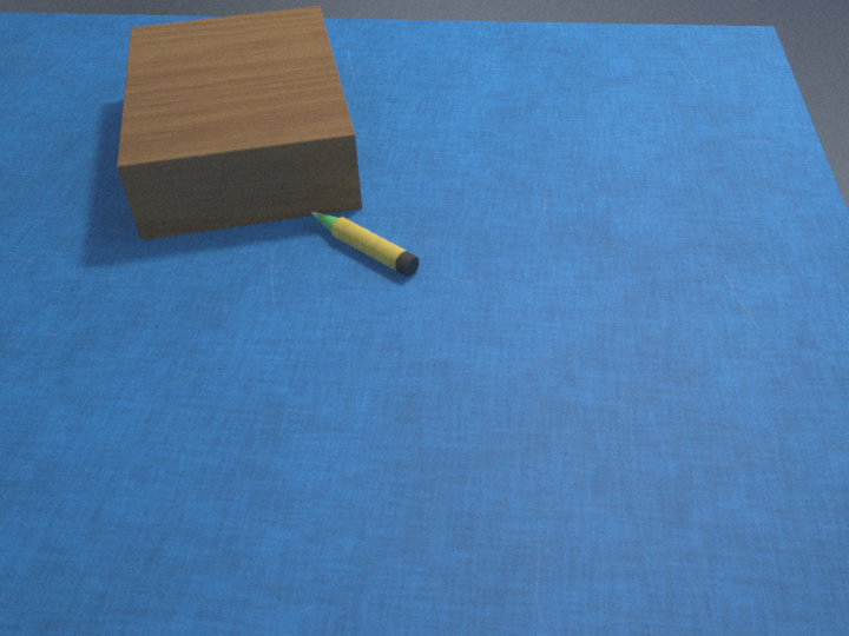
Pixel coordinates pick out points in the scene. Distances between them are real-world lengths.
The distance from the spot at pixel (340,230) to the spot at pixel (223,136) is 4.4 inches.
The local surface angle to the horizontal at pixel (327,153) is 90 degrees.
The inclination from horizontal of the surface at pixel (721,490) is 0 degrees.
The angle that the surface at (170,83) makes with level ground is 0 degrees.
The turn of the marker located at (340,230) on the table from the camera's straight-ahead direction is 47 degrees.
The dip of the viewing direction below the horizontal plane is 43 degrees.
